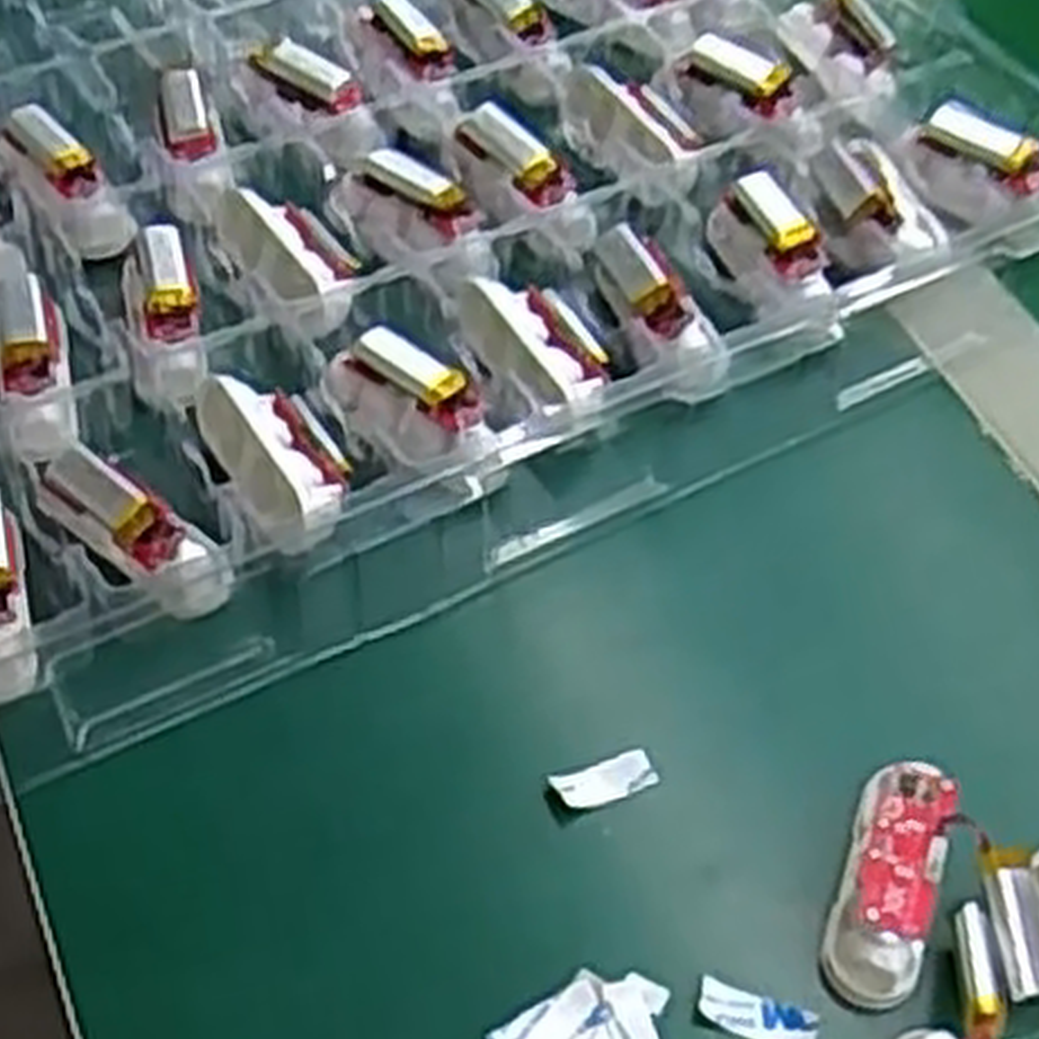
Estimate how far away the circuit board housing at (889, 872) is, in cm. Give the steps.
Opposite edges: (919, 761), (858, 1010)
Actual size: about 5.9 cm
Size in the image = sqrt((919 - 858)^2 + (1010 - 761)^2) = 256 px
Focal length: about 1580 px
Distance = focal length * actual size / size in the image = 1580 * 5.9 / 256 = 36.4 cm
